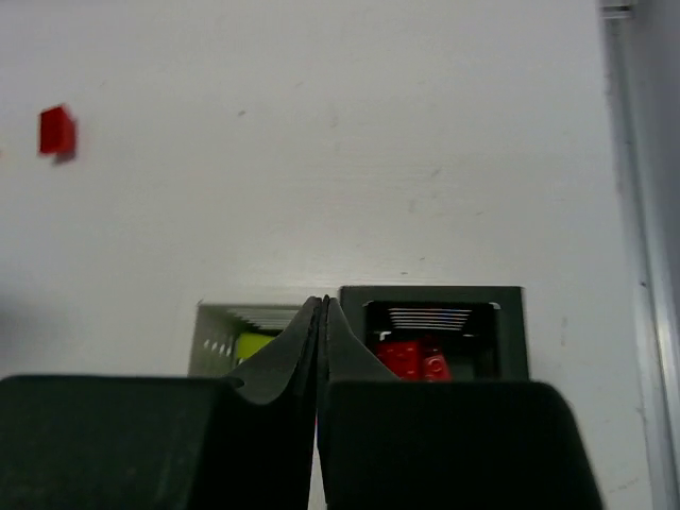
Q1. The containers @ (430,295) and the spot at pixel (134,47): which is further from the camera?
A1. Out of the containers @ (430,295) and the spot at pixel (134,47), the one further from the camera is the spot at pixel (134,47).

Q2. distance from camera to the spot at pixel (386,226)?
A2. The distance from the camera to the spot at pixel (386,226) comes out to 0.405m.

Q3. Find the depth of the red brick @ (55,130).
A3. The red brick @ (55,130) appears at a camera distance of 0.489m.

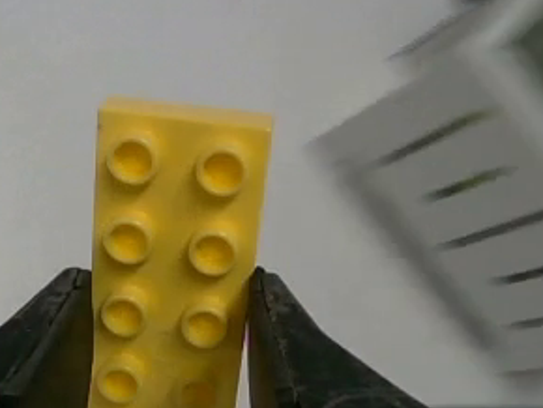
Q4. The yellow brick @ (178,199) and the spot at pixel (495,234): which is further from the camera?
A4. Out of the yellow brick @ (178,199) and the spot at pixel (495,234), the one further from the camera is the spot at pixel (495,234).

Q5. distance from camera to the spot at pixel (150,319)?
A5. The distance from the camera to the spot at pixel (150,319) comes out to 0.144m.

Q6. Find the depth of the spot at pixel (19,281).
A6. The spot at pixel (19,281) appears at a camera distance of 0.343m.

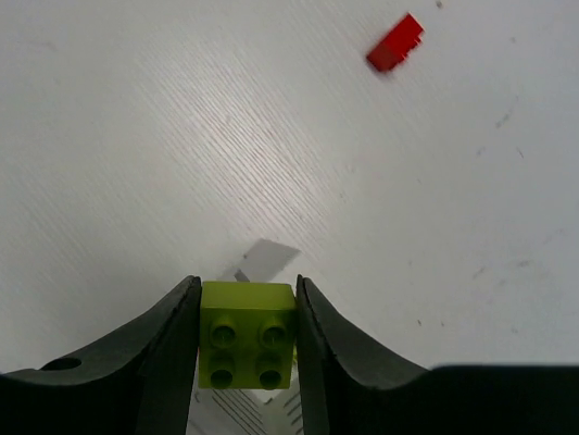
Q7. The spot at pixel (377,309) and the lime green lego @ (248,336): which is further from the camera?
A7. Out of the spot at pixel (377,309) and the lime green lego @ (248,336), the one further from the camera is the spot at pixel (377,309).

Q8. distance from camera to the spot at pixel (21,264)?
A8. The distance from the camera to the spot at pixel (21,264) comes out to 0.300m.

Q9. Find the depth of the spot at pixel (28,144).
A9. The spot at pixel (28,144) appears at a camera distance of 0.303m.

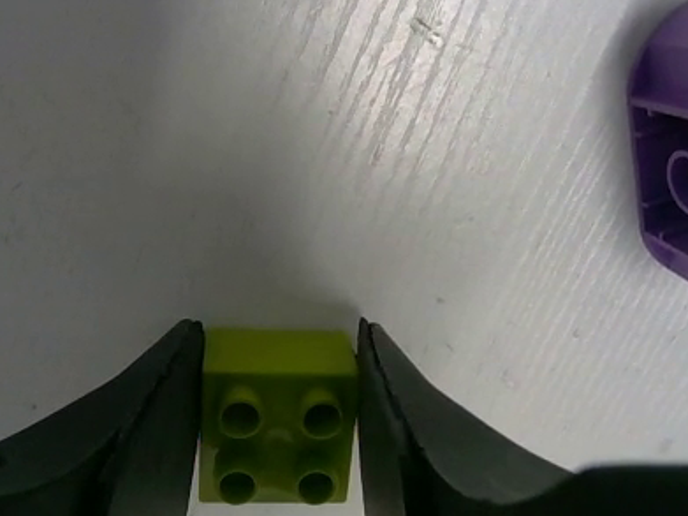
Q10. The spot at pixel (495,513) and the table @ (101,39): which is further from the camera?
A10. Out of the spot at pixel (495,513) and the table @ (101,39), the one further from the camera is the table @ (101,39).

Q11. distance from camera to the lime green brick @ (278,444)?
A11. The distance from the camera to the lime green brick @ (278,444) comes out to 0.135m.

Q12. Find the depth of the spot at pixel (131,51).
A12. The spot at pixel (131,51) appears at a camera distance of 0.128m.

